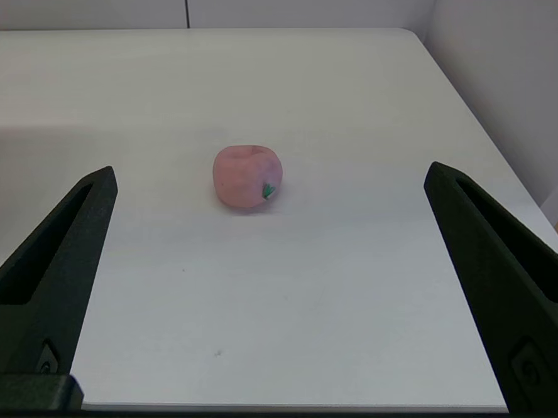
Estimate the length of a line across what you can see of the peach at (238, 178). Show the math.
Real size ≈ 6.4 cm
Endpoints: (213, 178), (282, 178)
Size in the image = 282 - 213 = 69 px
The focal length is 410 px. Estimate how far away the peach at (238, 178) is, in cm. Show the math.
Distance = focal length * real size / size in the image = 410 * 6.4 / 69 = 38.0 cm
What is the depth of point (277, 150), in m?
0.45
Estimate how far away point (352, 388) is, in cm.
27.2
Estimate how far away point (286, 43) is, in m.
0.64
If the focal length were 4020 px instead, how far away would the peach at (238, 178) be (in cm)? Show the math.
Distance = focal length * real size / size in the image = 4020 * 6.4 / 69 = 372.9 cm
